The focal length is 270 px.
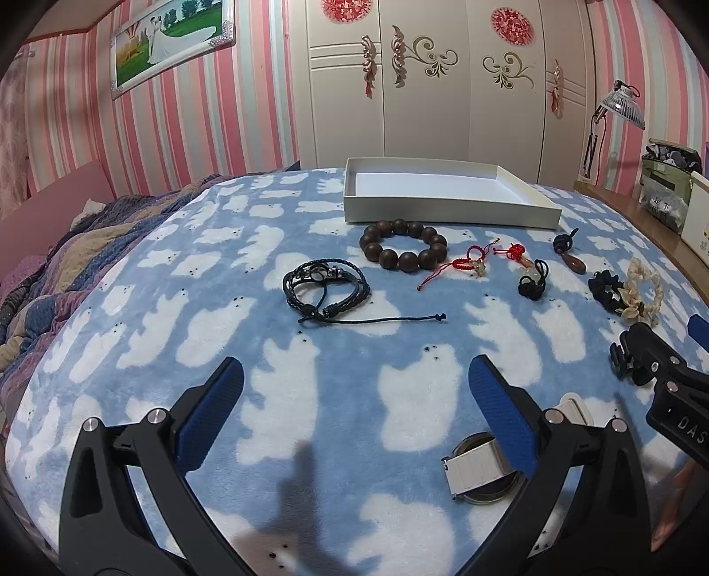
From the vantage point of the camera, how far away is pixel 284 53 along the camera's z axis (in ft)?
4.134

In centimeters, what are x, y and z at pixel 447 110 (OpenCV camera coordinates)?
(41.6, -76.4, 99.1)

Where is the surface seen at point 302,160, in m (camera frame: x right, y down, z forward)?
(-0.243, -0.577, 1.186)

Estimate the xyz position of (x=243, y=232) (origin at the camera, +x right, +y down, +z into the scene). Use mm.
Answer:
(-145, -66, 337)

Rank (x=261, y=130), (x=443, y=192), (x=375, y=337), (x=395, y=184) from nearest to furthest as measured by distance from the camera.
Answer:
1. (x=375, y=337)
2. (x=443, y=192)
3. (x=395, y=184)
4. (x=261, y=130)

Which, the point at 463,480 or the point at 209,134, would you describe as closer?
the point at 463,480

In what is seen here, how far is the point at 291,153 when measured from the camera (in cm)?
170.0

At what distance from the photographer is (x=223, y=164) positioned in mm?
1751

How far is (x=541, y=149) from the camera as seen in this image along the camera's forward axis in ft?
3.285

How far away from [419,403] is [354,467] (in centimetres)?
5.5

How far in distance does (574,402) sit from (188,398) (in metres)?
0.175

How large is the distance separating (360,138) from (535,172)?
893 millimetres

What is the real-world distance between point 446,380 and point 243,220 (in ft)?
1.115

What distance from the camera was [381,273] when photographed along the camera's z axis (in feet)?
0.843

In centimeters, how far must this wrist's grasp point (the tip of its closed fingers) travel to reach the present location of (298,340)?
7.5

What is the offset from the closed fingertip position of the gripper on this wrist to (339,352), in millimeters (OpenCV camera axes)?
(-10, 13, 54)

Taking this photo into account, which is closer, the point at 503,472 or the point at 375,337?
the point at 503,472

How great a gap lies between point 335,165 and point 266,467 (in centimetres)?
125.6

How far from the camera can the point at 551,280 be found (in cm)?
23.8

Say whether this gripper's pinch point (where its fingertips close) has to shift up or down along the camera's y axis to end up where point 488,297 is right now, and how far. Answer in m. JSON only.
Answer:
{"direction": "up", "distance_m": 0.022}

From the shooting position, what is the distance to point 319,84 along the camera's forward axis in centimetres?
95.9

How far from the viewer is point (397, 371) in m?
0.171

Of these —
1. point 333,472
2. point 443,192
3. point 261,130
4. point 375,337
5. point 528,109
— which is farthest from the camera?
point 261,130

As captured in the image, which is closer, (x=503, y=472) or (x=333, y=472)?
(x=503, y=472)

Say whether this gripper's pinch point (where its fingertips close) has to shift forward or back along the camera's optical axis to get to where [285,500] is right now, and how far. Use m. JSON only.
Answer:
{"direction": "back", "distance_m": 0.026}

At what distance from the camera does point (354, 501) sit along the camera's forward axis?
0.104 meters

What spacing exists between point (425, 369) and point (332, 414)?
0.220ft
